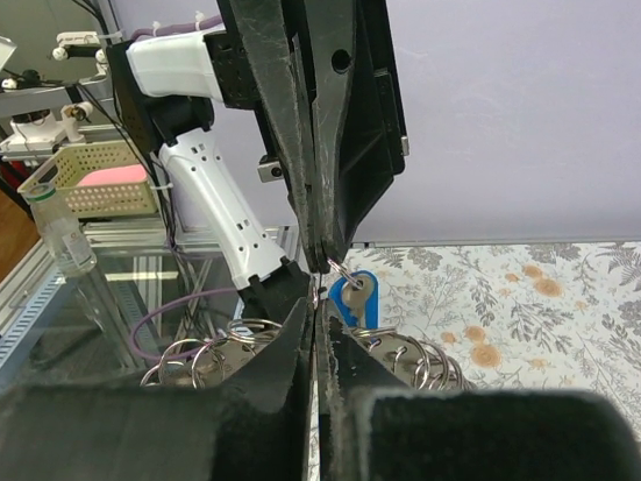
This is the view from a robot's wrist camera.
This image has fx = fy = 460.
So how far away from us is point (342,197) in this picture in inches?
In this image, the depth of point (342,197) is roughly 7.3 in.
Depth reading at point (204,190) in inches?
From the viewpoint of this photo, point (204,190) is 21.2 in away.
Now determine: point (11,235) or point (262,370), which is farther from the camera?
Comparing how far point (11,235) and point (262,370) are from the camera, the farther is point (11,235).
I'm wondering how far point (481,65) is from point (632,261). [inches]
distance from point (632,261) to point (481,65) is roughly 16.0 in
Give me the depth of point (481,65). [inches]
Along the camera's viewing axis, point (481,65) is 27.3 in out.
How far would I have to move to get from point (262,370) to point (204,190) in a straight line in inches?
The distance separating point (262,370) and point (204,190) is roughly 18.8 in.
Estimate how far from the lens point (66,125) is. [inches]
From the viewpoint of this photo, point (66,125) is 51.0 in away.
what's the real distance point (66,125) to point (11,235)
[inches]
The real-world distance between point (66,125) and point (11,235) is approximately 47.9 in.
